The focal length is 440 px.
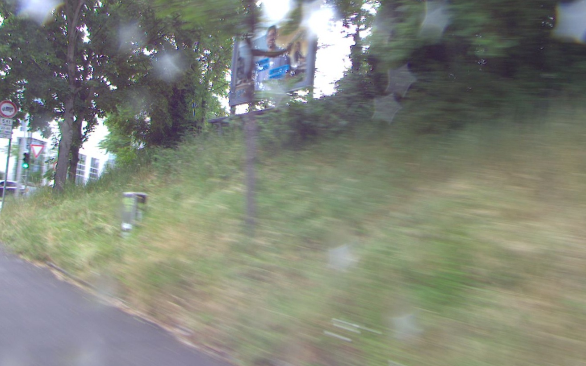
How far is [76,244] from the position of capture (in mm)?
7433

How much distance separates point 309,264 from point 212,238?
5.68 ft

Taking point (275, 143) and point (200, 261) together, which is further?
point (275, 143)

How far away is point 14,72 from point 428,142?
14026 millimetres

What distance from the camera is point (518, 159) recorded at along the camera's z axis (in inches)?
237

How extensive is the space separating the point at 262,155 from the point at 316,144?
148 cm

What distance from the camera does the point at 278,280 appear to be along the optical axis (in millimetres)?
4959

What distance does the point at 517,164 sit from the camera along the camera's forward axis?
6.12 m

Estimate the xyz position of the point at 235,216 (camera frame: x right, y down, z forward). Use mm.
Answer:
(-900, 508, 6800)

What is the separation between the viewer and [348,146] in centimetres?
890

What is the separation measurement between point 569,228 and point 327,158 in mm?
4990

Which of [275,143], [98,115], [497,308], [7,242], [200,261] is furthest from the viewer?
[98,115]

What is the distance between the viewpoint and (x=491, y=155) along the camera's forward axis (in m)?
6.71

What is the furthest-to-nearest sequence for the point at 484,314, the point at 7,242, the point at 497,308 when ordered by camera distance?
the point at 7,242, the point at 497,308, the point at 484,314

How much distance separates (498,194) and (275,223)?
9.51 feet

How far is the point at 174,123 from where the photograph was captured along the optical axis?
2164cm

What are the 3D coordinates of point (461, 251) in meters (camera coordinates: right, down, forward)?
(1.63, 0.65, 4.41)

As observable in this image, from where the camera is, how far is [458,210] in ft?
17.4

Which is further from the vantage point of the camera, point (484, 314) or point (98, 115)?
point (98, 115)

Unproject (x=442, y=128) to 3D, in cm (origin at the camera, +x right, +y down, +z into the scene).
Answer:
(241, -83, 744)

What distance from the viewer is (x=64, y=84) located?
46.1 ft

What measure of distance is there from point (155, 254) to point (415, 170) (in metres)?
4.28

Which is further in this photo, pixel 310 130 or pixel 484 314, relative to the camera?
pixel 310 130
